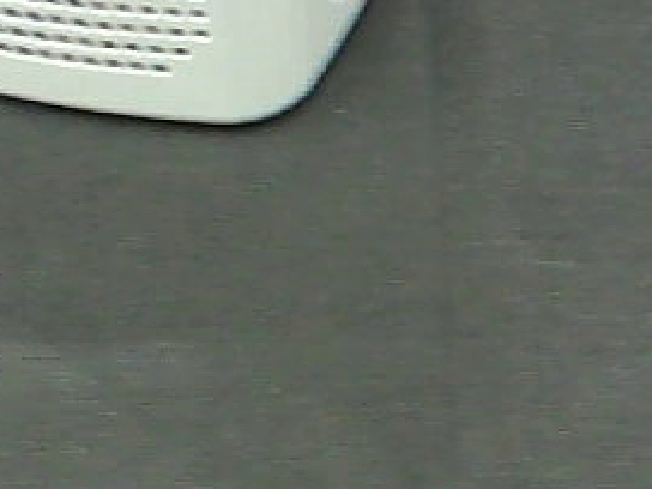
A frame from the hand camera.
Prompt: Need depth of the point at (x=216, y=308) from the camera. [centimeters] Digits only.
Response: 46.3

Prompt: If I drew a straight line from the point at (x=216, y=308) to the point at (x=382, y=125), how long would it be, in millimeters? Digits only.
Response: 122

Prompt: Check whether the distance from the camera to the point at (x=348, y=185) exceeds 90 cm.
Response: no

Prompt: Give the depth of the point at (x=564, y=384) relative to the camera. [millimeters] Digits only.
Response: 431

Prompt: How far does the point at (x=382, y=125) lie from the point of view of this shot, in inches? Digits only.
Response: 20.8

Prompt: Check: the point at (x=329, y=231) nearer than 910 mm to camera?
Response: yes

